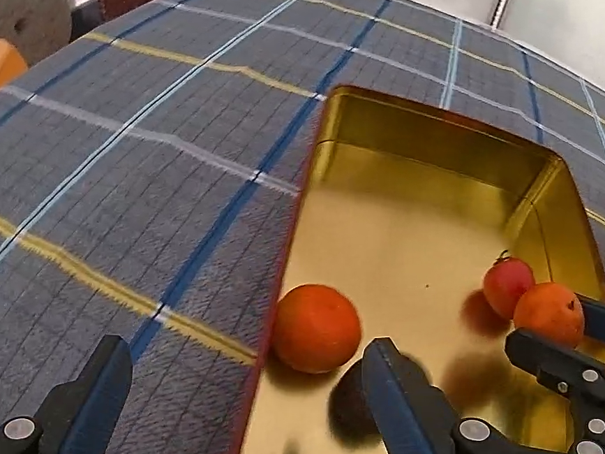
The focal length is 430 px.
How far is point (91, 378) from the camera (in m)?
0.090
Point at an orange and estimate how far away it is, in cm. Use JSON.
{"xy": [318, 332], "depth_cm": 16.7}
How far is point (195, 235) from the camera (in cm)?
23.5
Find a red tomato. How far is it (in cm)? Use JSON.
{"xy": [508, 279], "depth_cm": 19.6}
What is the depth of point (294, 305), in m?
0.174
